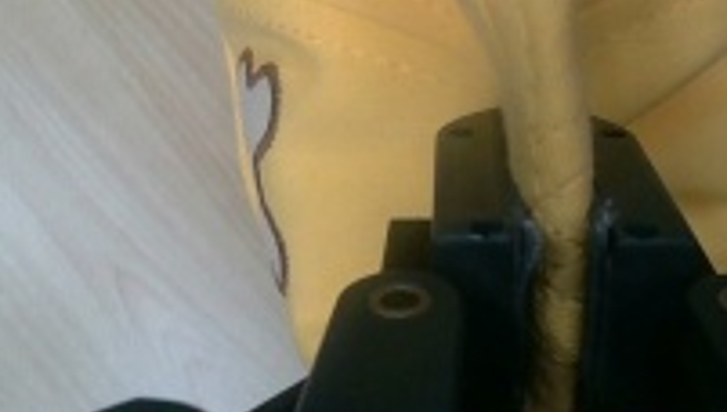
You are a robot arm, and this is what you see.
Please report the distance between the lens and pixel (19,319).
32.5 centimeters
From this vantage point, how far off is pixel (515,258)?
7.9 centimeters
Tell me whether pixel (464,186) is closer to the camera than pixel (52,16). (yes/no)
Yes
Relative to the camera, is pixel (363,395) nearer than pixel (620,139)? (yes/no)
Yes
